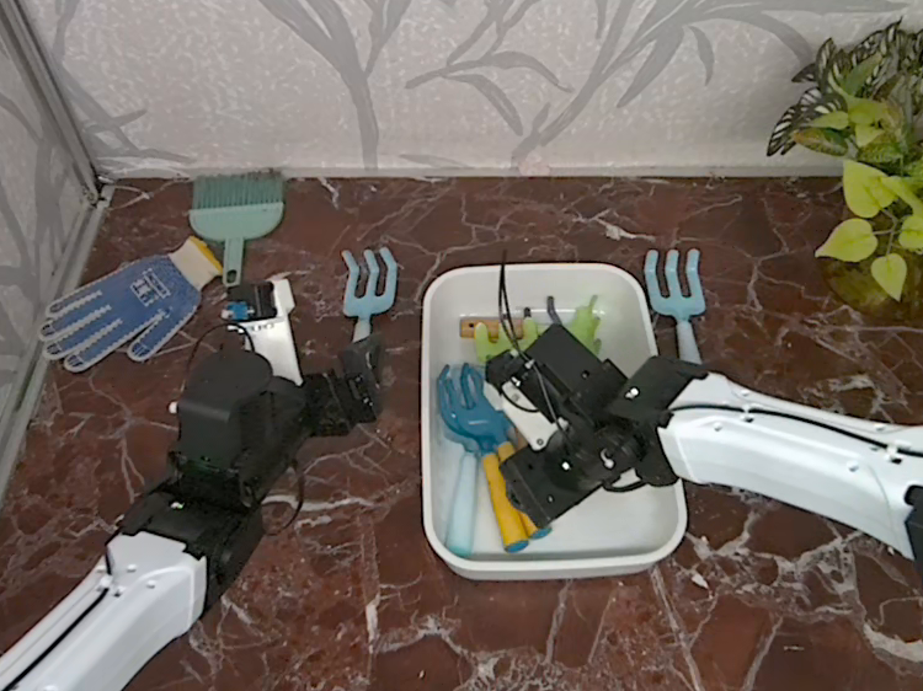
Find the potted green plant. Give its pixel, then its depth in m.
(919, 180), 0.911 m
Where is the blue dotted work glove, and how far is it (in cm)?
(153, 296), 109.9 cm
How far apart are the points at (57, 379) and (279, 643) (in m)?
0.410
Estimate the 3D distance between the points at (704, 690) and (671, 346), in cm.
37.2
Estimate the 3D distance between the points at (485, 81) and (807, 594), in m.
0.694
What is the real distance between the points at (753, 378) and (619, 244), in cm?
23.9
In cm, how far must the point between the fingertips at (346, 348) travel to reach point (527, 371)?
21.0
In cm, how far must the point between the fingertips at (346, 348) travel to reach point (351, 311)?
23.5
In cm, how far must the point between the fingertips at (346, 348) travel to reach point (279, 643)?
28.2
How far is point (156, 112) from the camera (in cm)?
119.0
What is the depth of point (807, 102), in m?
1.005
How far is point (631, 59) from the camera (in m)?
1.141
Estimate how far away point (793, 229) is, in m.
1.178
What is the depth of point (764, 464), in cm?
56.5
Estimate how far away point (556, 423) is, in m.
0.719
